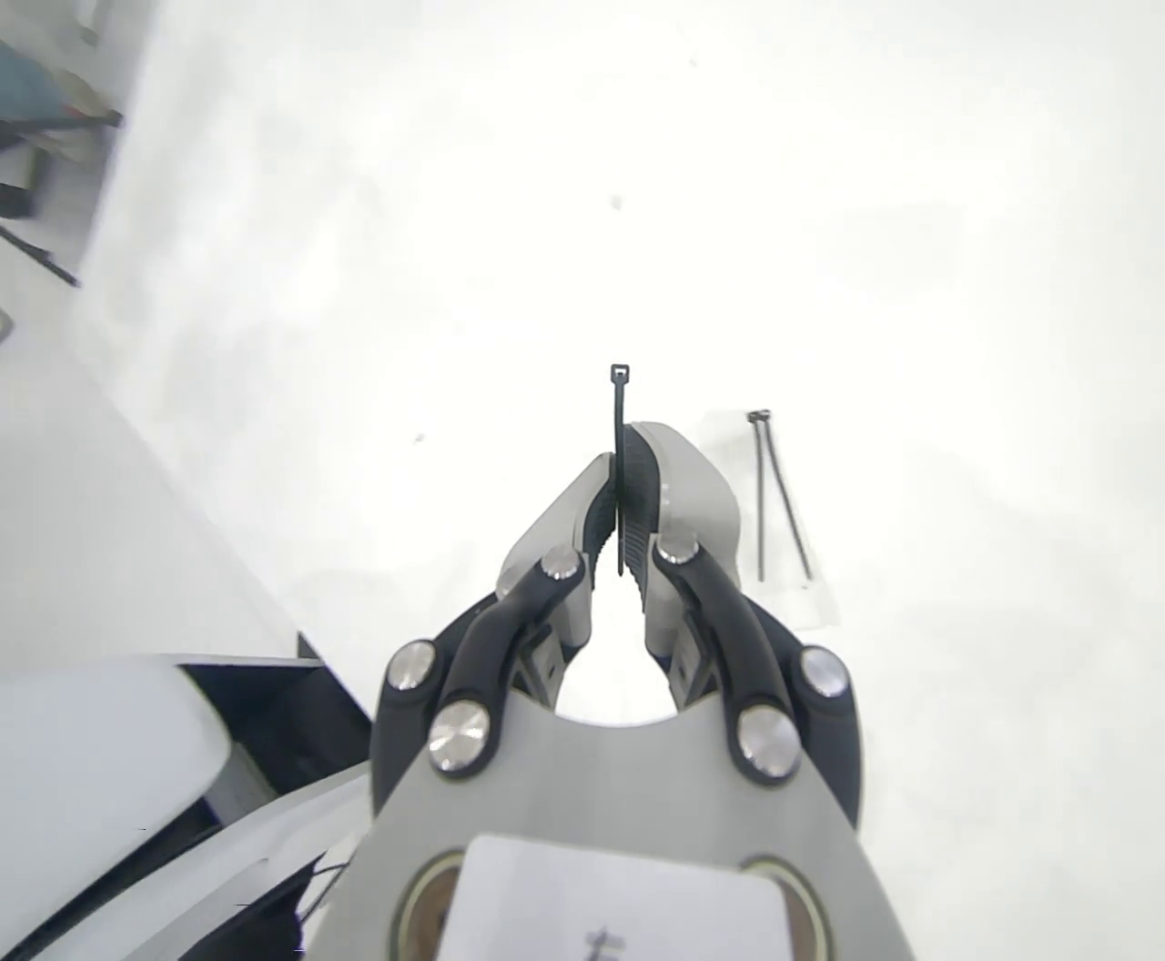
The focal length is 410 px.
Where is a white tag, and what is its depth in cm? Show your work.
Pixel: (528, 899)
Endpoints: (454, 897), (783, 897)
Size in the image = 783 - 454 = 329 px
True size ≈ 3.5 cm
Depth = focal length · true size / size in the image = 410 · 3.5 / 329 = 4.4 cm
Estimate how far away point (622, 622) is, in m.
0.244
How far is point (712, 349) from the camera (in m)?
0.224
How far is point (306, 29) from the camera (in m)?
0.314
